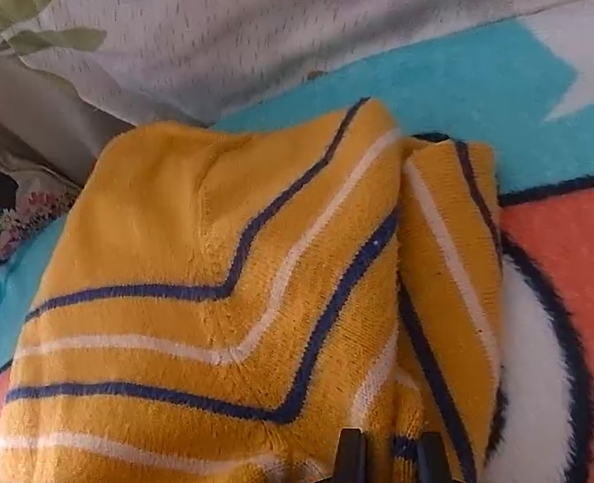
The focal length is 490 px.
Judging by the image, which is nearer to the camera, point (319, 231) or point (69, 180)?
point (319, 231)

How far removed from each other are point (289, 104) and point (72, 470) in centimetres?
22.3

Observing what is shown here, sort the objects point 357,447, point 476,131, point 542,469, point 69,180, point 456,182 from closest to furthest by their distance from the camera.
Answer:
point 357,447
point 542,469
point 456,182
point 476,131
point 69,180

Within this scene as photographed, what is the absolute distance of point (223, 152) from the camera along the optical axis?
214 millimetres

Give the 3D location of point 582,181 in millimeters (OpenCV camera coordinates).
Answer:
(108, -27, 163)

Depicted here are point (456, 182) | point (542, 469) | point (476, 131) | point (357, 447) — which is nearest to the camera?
point (357, 447)

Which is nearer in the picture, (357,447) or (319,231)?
(357,447)

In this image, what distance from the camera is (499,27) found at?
0.738 feet

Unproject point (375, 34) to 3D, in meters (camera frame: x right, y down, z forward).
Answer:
(0.039, -0.116, 0.250)

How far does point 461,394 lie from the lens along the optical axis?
0.421ft

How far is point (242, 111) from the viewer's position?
1.002 ft

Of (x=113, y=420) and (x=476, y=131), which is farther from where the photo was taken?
(x=476, y=131)

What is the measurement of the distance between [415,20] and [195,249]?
17.1 cm

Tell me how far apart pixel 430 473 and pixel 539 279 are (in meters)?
0.097

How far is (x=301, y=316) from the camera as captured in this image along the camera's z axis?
132 millimetres

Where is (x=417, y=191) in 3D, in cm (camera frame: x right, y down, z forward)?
(3.8, -1.7, 15.3)

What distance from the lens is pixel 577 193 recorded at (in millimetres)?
161

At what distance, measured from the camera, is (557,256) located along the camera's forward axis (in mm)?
155

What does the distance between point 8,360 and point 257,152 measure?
0.293 metres

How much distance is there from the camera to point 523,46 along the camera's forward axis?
0.211 meters

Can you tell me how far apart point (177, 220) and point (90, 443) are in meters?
0.088

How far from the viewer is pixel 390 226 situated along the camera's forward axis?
5.48 inches

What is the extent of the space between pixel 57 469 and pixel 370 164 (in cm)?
14.4
